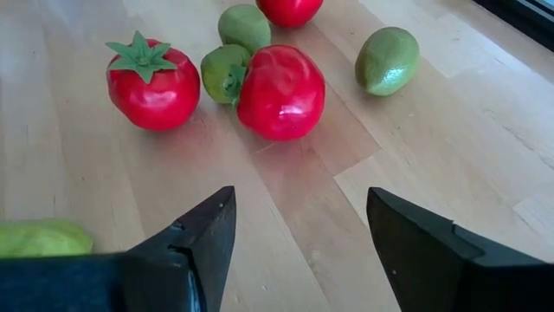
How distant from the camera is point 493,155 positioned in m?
0.213

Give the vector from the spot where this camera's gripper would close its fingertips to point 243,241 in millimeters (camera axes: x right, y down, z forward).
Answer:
(-33, 39, 85)

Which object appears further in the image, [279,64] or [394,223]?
[279,64]

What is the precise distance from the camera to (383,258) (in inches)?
3.81

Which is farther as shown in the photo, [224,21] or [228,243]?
[224,21]

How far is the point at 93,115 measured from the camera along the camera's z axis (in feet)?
0.848

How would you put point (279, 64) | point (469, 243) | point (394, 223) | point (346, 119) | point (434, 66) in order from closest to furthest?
point (469, 243)
point (394, 223)
point (279, 64)
point (346, 119)
point (434, 66)

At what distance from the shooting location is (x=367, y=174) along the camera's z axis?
21.2 cm

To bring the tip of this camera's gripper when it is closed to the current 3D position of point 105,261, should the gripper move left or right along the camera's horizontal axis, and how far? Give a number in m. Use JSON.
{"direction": "left", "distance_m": 0.033}

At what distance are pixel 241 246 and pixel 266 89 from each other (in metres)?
0.107

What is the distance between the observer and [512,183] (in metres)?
0.202

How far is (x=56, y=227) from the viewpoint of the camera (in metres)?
0.174

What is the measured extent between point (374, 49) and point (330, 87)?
0.049 m

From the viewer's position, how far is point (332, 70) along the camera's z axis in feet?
0.872

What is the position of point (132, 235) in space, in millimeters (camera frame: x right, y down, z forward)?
(-103, 56, 201)

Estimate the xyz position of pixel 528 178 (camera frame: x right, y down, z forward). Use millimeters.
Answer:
(182, 15, 203)

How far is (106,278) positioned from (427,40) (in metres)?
0.323

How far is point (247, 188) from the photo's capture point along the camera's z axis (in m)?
0.212

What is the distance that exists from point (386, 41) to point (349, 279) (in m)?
0.180

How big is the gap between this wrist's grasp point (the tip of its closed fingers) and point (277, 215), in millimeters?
95

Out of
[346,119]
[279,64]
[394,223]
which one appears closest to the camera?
[394,223]

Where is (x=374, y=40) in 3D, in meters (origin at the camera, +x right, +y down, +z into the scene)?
(0.079, -0.094, 0.228)

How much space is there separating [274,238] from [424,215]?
0.124m

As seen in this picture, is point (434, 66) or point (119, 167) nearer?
point (119, 167)

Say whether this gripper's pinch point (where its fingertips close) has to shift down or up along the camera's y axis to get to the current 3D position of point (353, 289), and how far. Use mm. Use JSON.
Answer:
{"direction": "down", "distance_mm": 64}

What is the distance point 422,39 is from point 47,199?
362mm

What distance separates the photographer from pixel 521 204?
19.4cm
